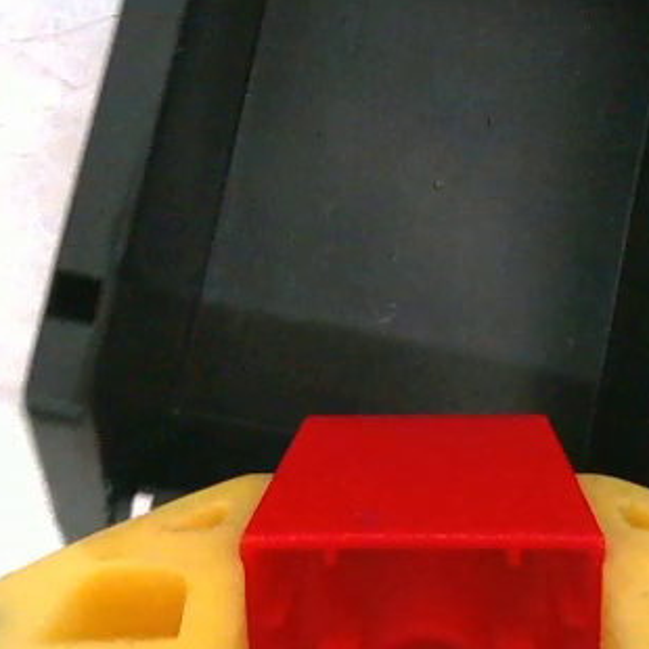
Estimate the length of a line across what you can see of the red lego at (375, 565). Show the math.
Actual size: about 2.8 cm
Opposite edges: (243, 565), (601, 565)
Size in the image = 601 - 243 = 358 px
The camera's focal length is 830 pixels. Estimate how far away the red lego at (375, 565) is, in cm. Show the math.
Depth = focal length * actual size / size in the image = 830 * 2.8 / 358 = 6.5 cm
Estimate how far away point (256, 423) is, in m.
0.19
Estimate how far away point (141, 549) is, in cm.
7.3
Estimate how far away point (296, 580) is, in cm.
6.4
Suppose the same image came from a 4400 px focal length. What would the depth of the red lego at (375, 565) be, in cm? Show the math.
Depth = focal length * actual size / size in the image = 4400 * 2.8 / 358 = 34.4 cm
